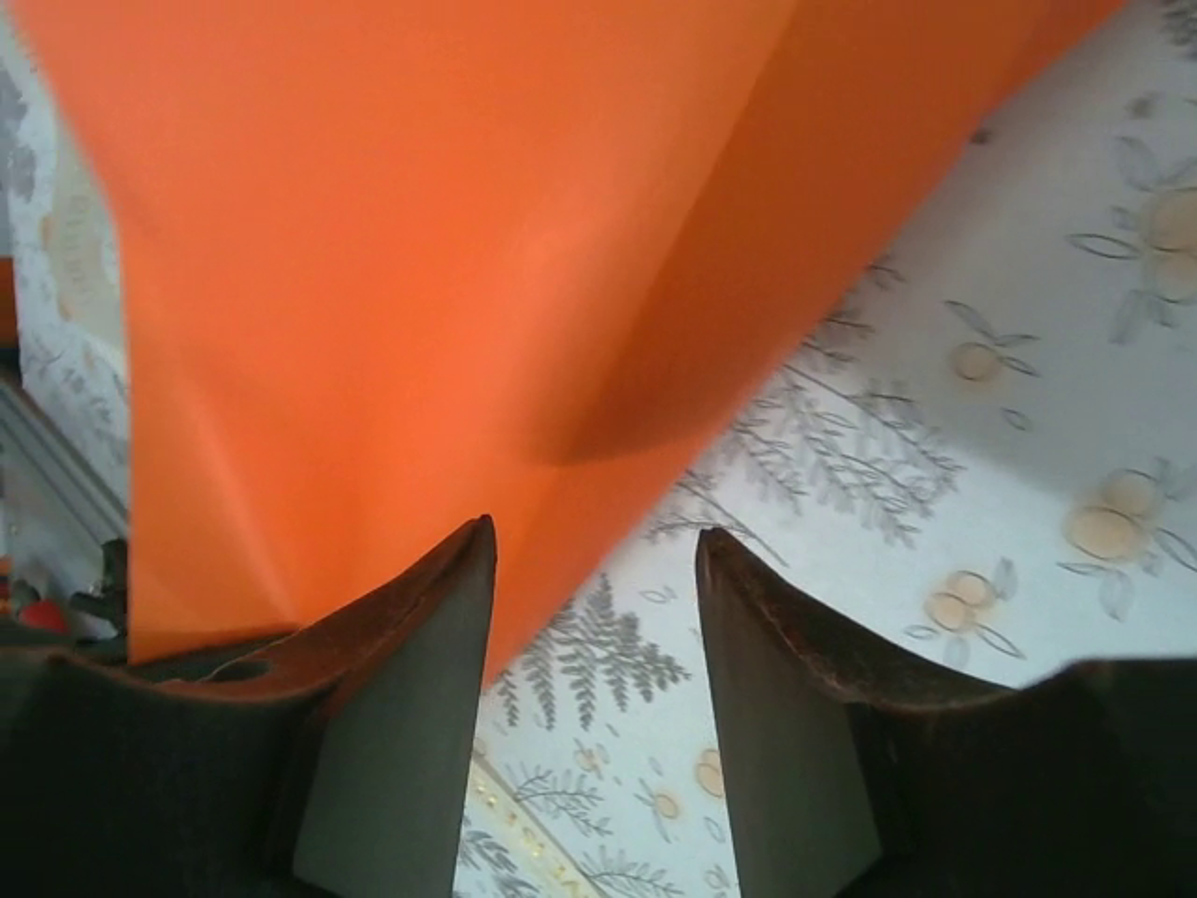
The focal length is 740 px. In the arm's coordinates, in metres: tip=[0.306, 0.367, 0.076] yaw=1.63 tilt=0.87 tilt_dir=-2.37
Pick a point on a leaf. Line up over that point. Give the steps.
Leaf: pixel (1136, 159)
Going straight down, the gripper lands at: (735, 474)
Offset right in the picture: about 0.077 m
Offset up in the picture: about 0.075 m
Picture right, in the arm's axes = (cos(yaw), sin(yaw)) = (cos(1.63), sin(1.63)) = (-0.059, 0.998)
Picture up, in the arm's axes = (-sin(yaw), cos(yaw)) = (-0.998, -0.059)
Move = offset right * picture right + offset up * picture up = 0.077 * (-0.059, 0.998) + 0.075 * (-0.998, -0.059) = (-0.079, 0.072) m
New position = tip + move = (0.306, 0.367) + (-0.079, 0.072) = (0.227, 0.439) m
Length of the move = sqrt((-0.079)^2 + 0.072^2) = 0.107 m
Already lined up (within 0.02 m)? 0.107 >= 0.02, so no
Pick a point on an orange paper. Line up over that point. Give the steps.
Orange paper: pixel (468, 257)
Going straight down, the gripper lands at: (735, 474)
Offset right in the picture: about -0.073 m
Offset up in the picture: about 0.055 m
Picture right, in the arm's axes = (cos(yaw), sin(yaw)) = (cos(1.63), sin(1.63)) = (-0.059, 0.998)
Picture up, in the arm's axes = (-sin(yaw), cos(yaw)) = (-0.998, -0.059)
Move = offset right * picture right + offset up * picture up = -0.073 * (-0.059, 0.998) + 0.055 * (-0.998, -0.059) = (-0.051, -0.076) m
New position = tip + move = (0.306, 0.367) + (-0.051, -0.076) = (0.255, 0.291) m
Length of the move = sqrt((-0.051)^2 + (-0.076)^2) = 0.092 m
Already lined up (within 0.02 m)? 0.092 >= 0.02, so no
